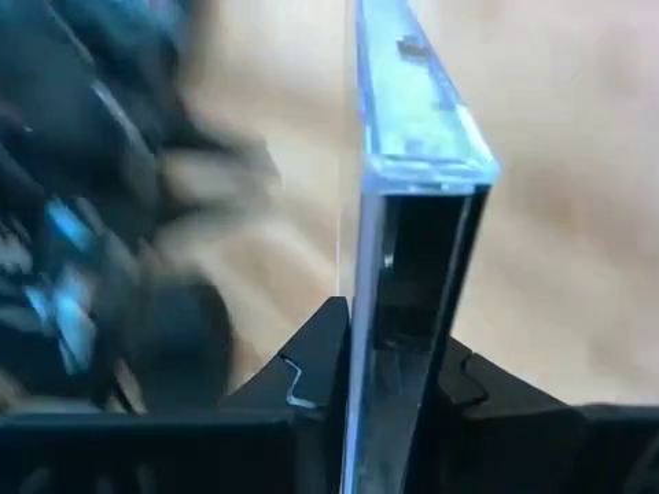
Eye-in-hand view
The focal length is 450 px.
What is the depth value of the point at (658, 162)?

0.181 m

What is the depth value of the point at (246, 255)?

0.362 m

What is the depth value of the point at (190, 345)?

0.374 m

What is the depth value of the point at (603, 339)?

0.196 m

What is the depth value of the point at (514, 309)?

0.221 m

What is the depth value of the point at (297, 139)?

0.322 m

